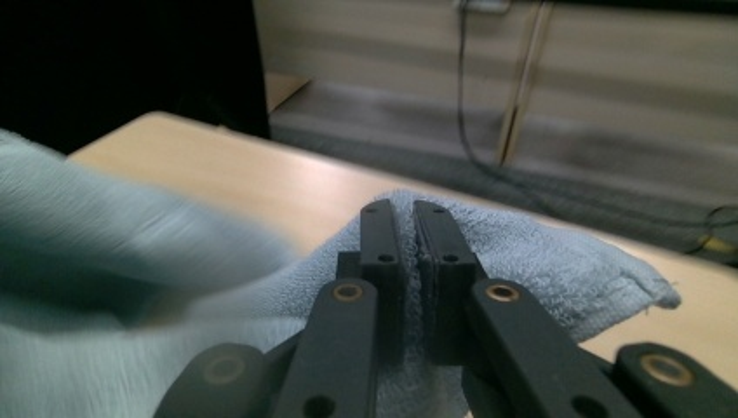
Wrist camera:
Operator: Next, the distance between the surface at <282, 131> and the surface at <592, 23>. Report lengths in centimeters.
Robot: 128.3 centimeters
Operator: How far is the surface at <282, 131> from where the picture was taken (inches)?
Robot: Roughly 70.7 inches.
